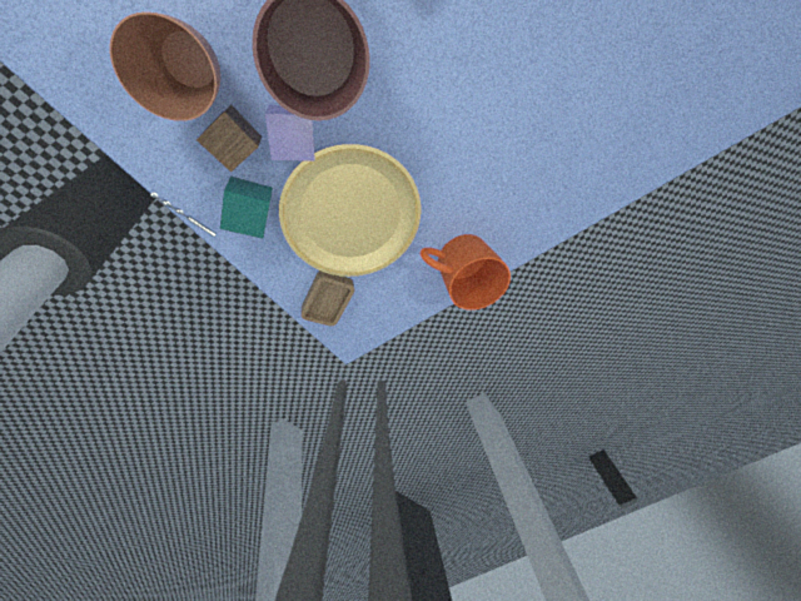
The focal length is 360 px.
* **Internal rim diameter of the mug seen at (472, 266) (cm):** 8
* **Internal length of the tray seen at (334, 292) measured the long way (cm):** 7
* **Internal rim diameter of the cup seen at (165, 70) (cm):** 7
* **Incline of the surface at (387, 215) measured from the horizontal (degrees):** 0
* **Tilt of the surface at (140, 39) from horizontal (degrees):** 79
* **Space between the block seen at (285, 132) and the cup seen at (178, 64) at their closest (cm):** 4
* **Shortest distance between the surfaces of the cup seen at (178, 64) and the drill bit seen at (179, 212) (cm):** 11
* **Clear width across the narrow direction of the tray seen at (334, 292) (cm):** 4
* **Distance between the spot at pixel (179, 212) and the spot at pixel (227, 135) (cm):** 12
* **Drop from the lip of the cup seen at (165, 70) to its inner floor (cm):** 7
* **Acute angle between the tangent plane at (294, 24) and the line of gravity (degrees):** 90
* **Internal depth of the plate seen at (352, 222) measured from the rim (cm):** 1
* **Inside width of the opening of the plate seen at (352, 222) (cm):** 17
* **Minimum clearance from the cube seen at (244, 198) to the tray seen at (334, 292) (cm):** 10
